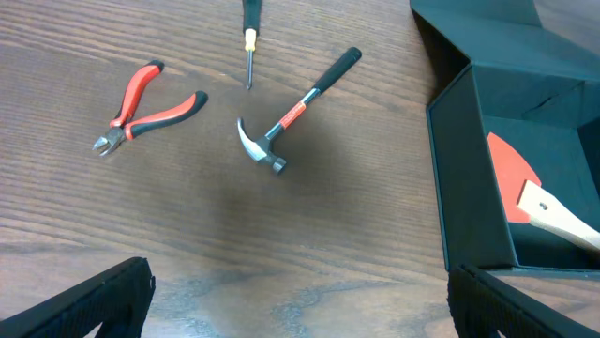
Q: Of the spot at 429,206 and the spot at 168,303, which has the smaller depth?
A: The spot at 168,303.
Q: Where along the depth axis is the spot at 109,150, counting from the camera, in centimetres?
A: 27.4cm.
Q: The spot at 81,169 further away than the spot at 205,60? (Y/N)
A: N.
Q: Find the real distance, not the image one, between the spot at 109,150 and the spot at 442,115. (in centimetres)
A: 32.6cm.
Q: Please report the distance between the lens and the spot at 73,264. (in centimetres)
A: 24.1cm.
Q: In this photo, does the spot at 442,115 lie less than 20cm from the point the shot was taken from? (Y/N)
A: N.
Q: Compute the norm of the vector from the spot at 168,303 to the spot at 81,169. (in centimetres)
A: 14.2cm.
